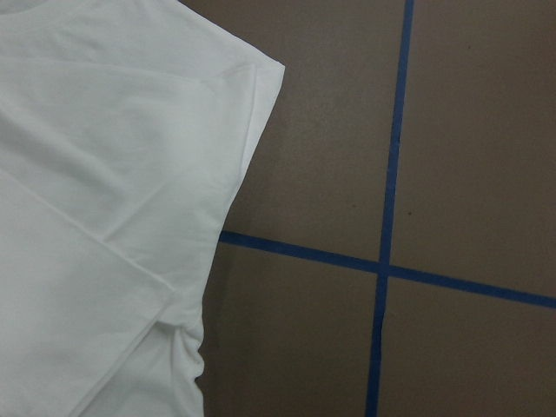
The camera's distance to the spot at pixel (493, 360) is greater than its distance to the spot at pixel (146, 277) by 4.7 cm.
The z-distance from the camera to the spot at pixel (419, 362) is 33.3 cm.
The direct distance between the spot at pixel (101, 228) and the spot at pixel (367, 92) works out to 27.3 cm.
